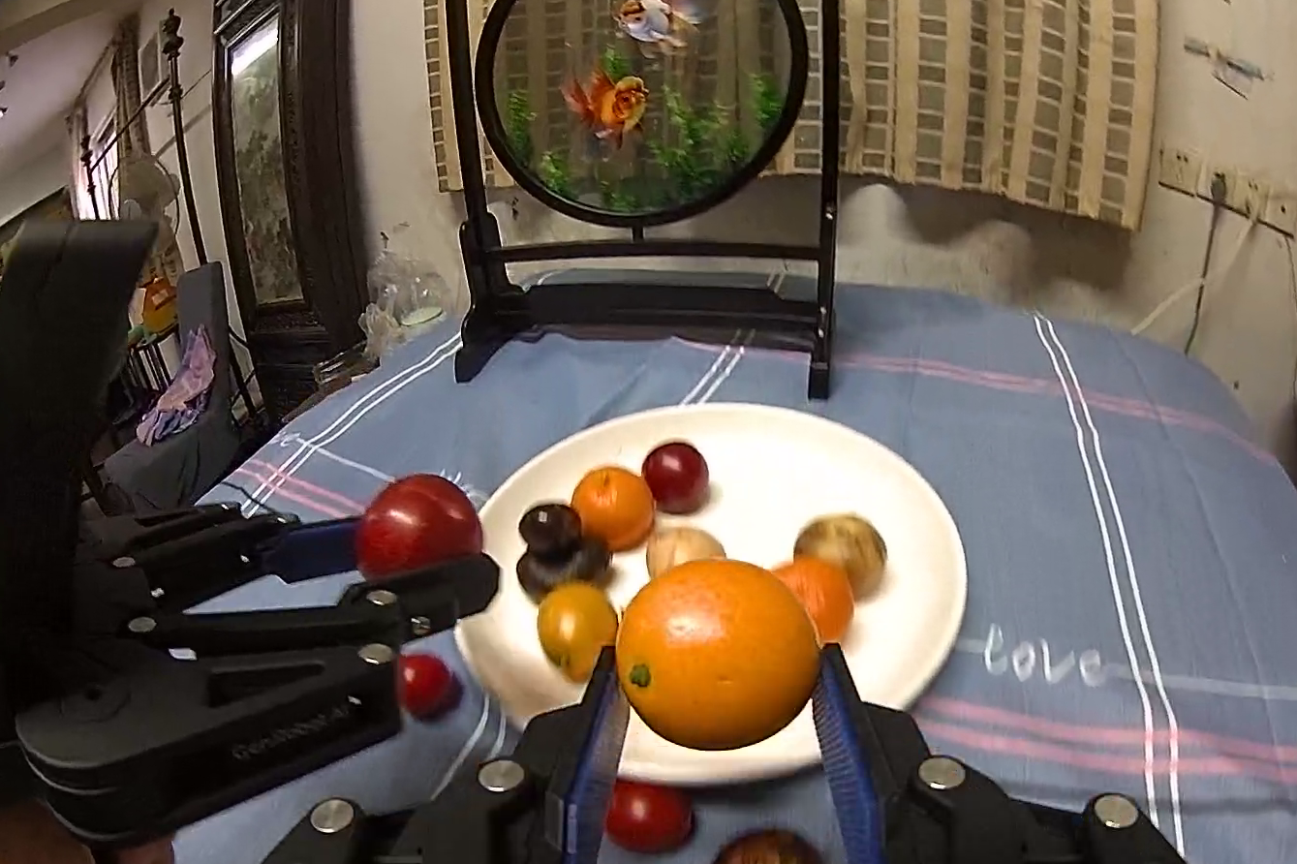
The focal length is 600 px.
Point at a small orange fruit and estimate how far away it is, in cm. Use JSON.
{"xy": [820, 584], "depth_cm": 25.2}
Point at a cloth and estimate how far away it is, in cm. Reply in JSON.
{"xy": [1155, 580], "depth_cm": 28.0}
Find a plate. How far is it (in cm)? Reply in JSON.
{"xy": [783, 467], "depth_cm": 36.8}
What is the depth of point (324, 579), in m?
0.305
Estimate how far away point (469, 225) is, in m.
0.497
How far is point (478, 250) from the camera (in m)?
0.517
